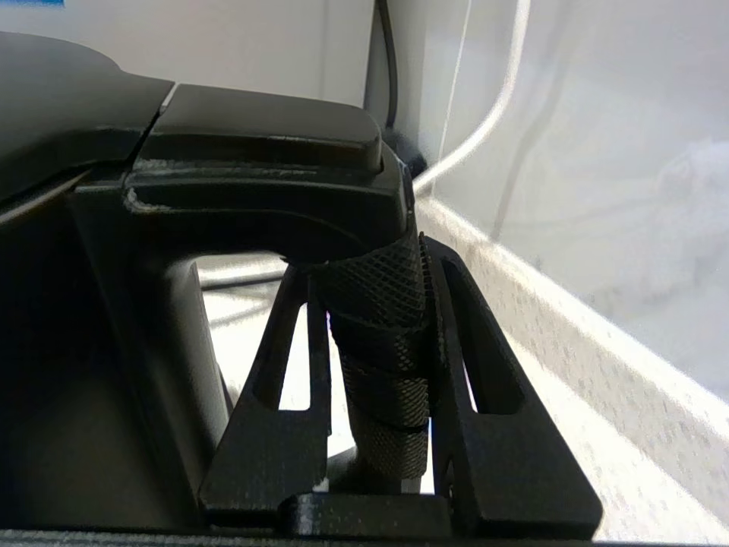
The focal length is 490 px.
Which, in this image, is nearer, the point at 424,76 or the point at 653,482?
the point at 653,482

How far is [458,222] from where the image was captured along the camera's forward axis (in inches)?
16.06

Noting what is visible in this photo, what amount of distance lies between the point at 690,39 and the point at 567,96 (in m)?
0.07

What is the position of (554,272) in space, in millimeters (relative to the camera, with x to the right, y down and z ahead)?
(127, -1, 334)

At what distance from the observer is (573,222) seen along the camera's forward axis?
0.31 metres

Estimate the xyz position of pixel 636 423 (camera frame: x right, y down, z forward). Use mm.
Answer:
(153, 85, 282)

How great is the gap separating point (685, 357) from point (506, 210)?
5.82 inches

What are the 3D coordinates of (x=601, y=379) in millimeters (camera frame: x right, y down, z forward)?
(141, 63, 298)

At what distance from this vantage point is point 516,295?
351 mm

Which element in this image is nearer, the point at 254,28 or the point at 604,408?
the point at 604,408

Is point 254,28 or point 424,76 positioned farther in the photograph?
point 424,76

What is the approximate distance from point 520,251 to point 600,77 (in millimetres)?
125

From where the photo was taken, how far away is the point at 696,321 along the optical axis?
0.26 meters

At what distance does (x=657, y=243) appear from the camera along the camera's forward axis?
269 millimetres

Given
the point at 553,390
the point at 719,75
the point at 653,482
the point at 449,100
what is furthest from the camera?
the point at 449,100

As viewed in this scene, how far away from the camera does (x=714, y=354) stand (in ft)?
0.83

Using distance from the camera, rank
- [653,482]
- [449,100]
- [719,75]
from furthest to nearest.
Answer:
[449,100]
[653,482]
[719,75]

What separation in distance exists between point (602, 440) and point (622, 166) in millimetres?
156

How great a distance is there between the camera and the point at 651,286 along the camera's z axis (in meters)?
0.28

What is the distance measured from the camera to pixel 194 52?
335 millimetres

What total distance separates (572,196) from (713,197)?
80 mm

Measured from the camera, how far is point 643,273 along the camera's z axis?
0.28 m

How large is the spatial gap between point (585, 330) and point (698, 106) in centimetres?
13.4
